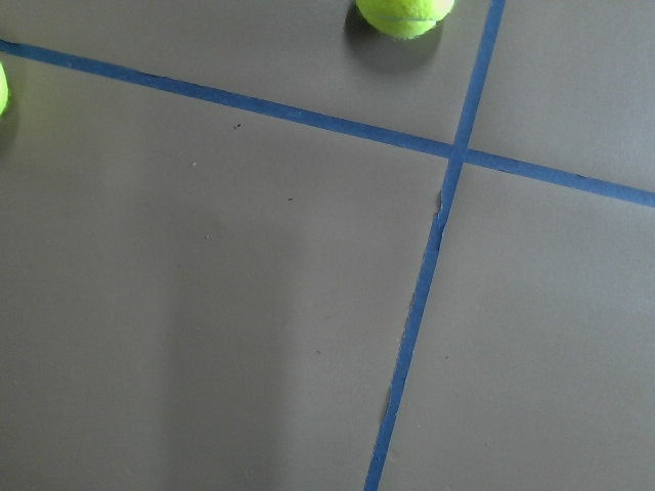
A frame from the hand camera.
the surface at (11,118) z distance from camera (centimeters) = 35
distance from camera to the surface at (634,189) (centimeters) = 34
depth of the surface at (15,216) (centimeters) = 35
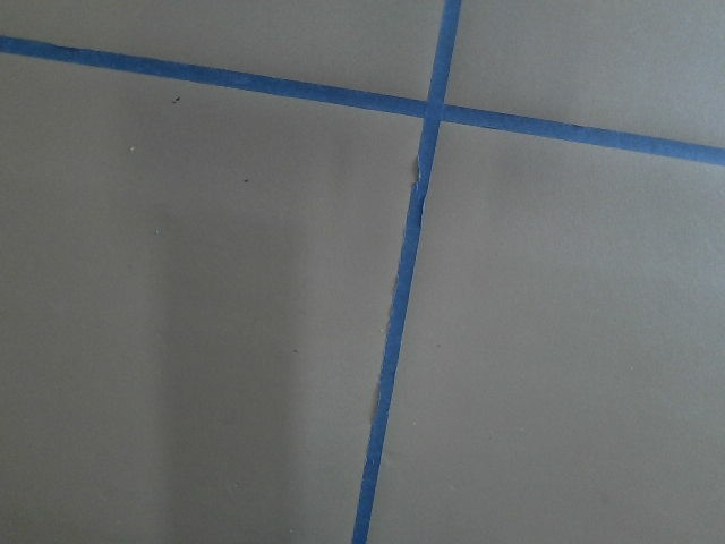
the surface at (156,175) z distance from camera (centimeters) = 33
distance from camera to the surface at (518,40) (centimeters) = 31
depth of the surface at (329,321) (centimeters) = 34
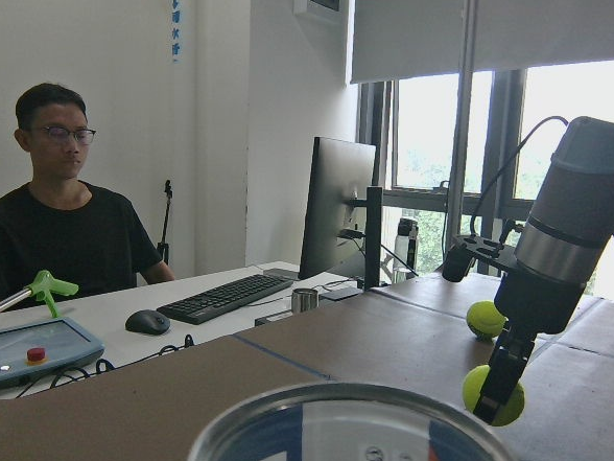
the surface at (234,111) z distance from camera (centimeters) = 244
distance from camera to the surface at (287,54) (centimeters) = 255
depth of the surface at (367,161) (centimeters) = 139
